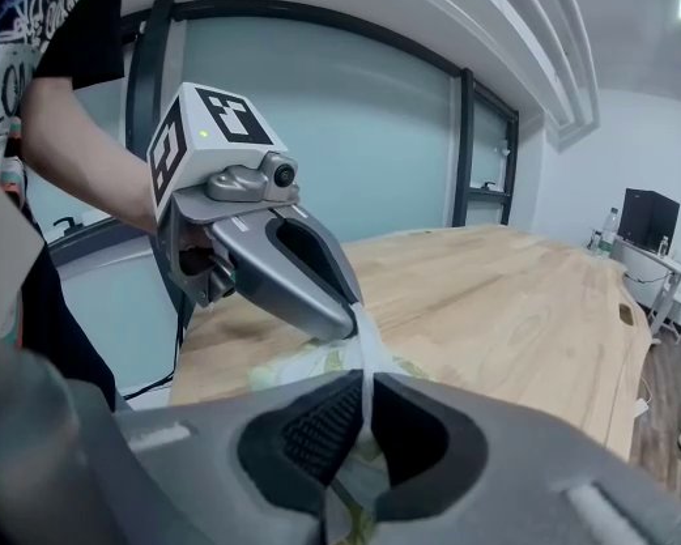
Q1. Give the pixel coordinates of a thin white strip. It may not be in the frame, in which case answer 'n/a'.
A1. (364,345)

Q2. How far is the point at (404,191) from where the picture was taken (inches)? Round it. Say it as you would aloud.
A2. forty-three inches

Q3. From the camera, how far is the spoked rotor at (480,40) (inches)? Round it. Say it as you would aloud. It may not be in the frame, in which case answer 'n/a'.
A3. n/a

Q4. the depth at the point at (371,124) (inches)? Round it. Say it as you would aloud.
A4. thirty-four inches

